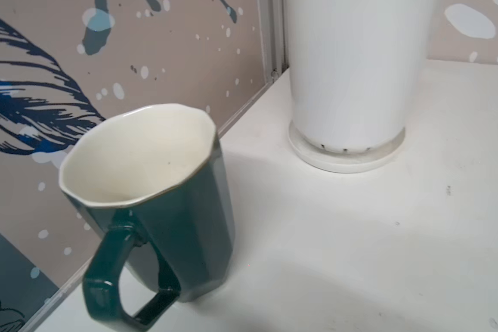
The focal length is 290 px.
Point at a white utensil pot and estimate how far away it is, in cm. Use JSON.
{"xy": [349, 57], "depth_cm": 21.7}
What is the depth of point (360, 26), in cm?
20.1
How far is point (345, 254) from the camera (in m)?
0.221
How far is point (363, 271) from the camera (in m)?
0.211
